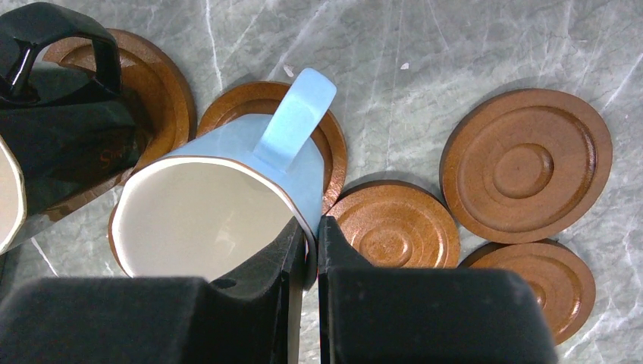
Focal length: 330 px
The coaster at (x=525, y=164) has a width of 11.1 centimetres.
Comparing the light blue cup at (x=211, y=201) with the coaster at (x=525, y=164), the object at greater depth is the coaster.
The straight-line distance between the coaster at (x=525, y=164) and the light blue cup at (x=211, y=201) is 20.6 centimetres.
